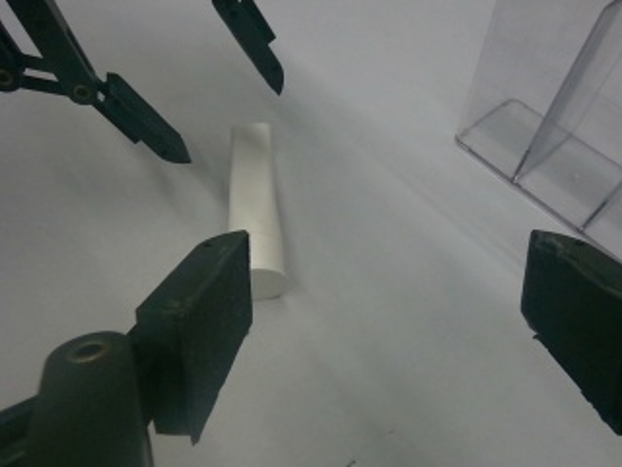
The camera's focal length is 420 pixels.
farther item, the spot at x=446, y=61 vs the spot at x=32, y=327	spot at x=446, y=61
foreground pick, the spot at x=278, y=98 vs the spot at x=115, y=90	spot at x=115, y=90
distance the spot at x=53, y=156 to the spot at x=32, y=327 (metres)	0.10
